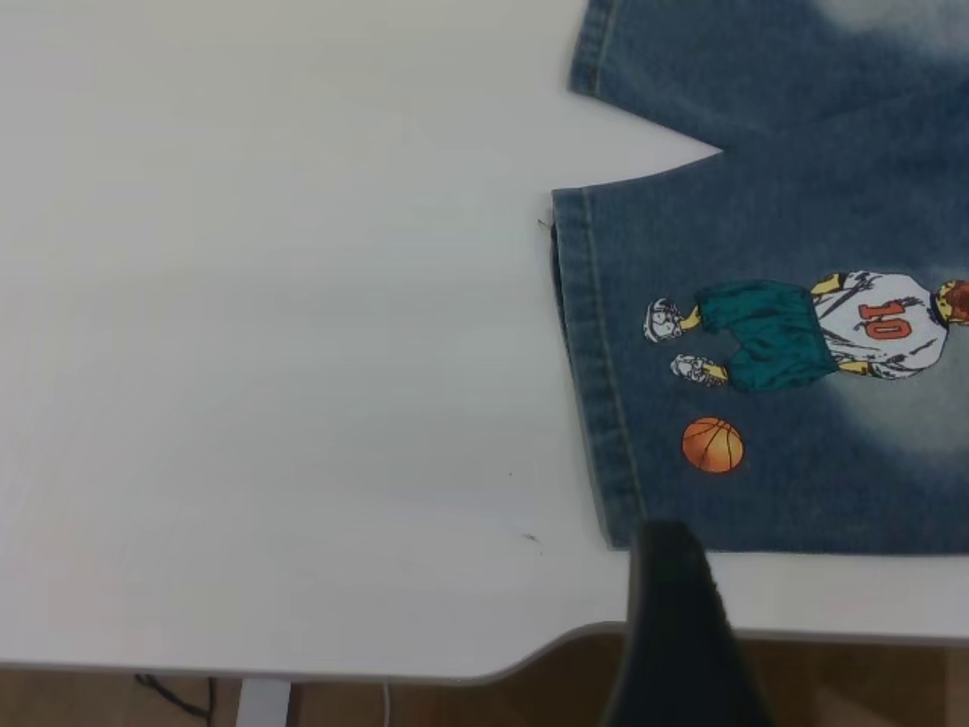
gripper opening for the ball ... 0.027 meters
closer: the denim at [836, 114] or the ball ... the ball
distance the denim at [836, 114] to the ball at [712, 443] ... 0.212 meters
